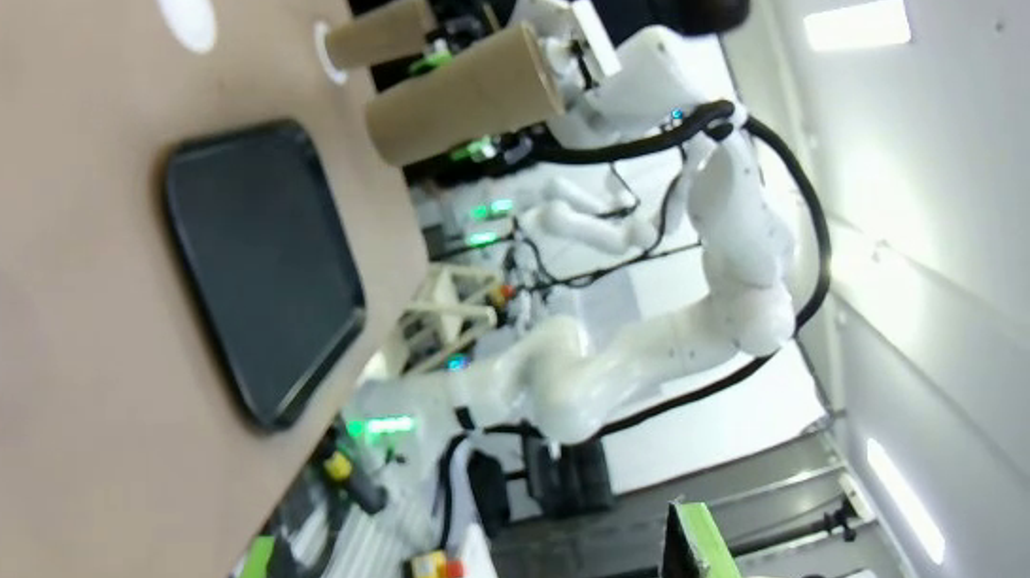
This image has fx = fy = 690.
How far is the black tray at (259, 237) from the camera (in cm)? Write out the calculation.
Real size ≈ 26.2 cm
Opposite edges: (225, 135), (312, 391)
Apparent size = √((312 − 225)² + (391 − 135)²) = 270 px
Distance = focal length × real size ÷ apparent size = 690 × 26.2 ÷ 270 = 67.0 cm
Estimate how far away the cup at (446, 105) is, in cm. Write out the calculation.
Real size ≈ 16.2 cm
Opposite edges: (373, 135), (547, 66)
Apparent size = √((547 − 373)² + (135 − 66)²) = 187 px
Distance = focal length × real size ÷ apparent size = 690 × 16.2 ÷ 187 = 59.8 cm
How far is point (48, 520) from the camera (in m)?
0.322
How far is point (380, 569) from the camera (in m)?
1.057
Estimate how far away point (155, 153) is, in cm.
51.1
